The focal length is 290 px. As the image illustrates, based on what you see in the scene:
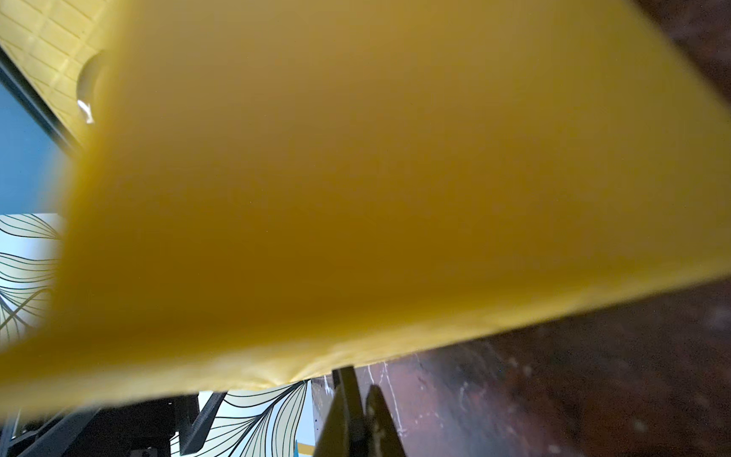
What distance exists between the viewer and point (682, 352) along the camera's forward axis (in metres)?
0.041

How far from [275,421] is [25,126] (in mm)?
616

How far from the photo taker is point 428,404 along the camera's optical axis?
0.109 meters

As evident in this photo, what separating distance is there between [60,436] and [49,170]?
0.147 meters

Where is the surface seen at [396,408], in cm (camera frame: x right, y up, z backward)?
(1.5, -8.3, -14.0)

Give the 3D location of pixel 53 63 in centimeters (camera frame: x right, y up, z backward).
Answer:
(-12.1, 5.9, -10.7)

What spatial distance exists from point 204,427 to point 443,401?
0.075 meters

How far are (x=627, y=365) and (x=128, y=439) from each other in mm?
306

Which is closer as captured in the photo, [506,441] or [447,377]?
[506,441]

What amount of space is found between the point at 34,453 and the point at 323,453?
0.216 m

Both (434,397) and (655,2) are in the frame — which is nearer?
(655,2)

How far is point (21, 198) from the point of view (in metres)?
0.162

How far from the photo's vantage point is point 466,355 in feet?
0.282

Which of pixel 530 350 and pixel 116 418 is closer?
pixel 530 350

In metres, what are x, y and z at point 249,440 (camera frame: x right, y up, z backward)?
(-0.233, -0.395, -0.554)

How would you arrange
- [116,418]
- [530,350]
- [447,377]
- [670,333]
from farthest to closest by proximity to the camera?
[116,418] > [447,377] > [530,350] > [670,333]

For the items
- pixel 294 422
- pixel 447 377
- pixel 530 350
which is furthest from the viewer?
pixel 294 422

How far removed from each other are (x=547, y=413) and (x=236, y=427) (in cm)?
67.0

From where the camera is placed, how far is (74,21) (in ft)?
0.322

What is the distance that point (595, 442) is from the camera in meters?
0.052

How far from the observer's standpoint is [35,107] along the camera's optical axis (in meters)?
0.119

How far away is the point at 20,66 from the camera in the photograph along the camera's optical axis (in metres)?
0.106

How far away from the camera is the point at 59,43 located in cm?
10.3
